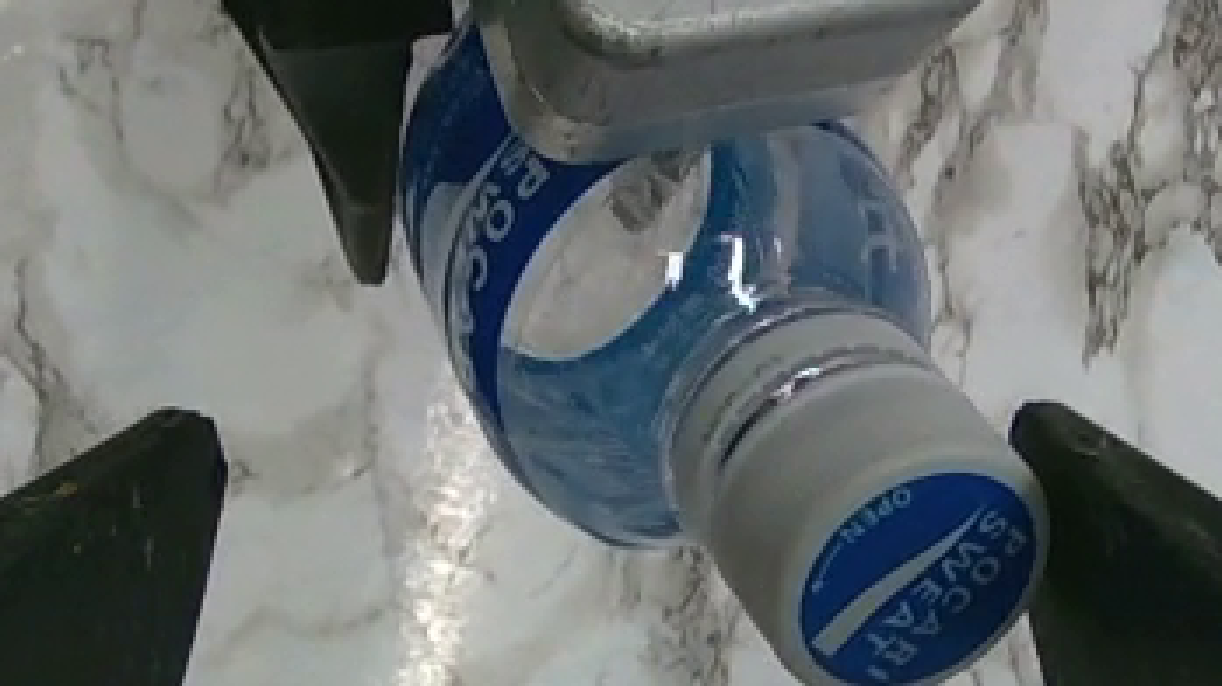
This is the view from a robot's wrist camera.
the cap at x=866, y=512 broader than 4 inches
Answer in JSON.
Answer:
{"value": false}
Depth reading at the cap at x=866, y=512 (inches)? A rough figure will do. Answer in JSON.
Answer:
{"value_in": 5}
